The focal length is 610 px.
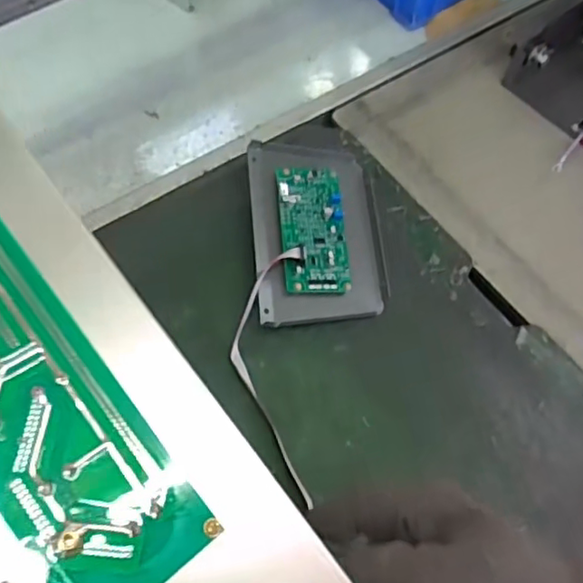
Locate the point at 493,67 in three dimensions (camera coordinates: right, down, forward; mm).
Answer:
(266, -295, 798)

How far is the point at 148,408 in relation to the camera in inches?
9.67

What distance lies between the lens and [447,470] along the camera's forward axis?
0.542 metres

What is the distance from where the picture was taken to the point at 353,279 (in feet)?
2.014

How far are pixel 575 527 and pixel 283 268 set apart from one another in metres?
0.344

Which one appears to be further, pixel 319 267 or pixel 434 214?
pixel 434 214

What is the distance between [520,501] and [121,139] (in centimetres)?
56.7

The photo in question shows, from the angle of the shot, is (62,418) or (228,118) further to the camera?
(228,118)

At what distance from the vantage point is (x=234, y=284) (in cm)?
62.4

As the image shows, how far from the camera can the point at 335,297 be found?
1.981 feet

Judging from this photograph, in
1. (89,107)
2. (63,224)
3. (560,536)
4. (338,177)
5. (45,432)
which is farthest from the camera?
(89,107)

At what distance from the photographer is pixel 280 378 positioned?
0.568 m

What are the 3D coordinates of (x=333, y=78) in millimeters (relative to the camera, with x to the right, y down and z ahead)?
(53, -270, 770)

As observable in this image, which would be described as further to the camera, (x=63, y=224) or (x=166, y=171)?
(x=166, y=171)

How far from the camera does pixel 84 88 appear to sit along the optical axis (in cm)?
75.5

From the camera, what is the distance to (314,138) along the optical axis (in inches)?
27.89

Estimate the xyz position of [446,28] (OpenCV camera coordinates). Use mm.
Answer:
(214, -363, 839)

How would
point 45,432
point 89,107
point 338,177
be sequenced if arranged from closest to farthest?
point 45,432
point 338,177
point 89,107

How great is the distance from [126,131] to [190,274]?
213 mm

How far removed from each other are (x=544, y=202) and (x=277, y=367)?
375mm

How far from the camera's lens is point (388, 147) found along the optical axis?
73.5cm

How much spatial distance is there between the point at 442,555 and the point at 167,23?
0.772 meters

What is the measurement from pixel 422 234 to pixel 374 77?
24.6 cm
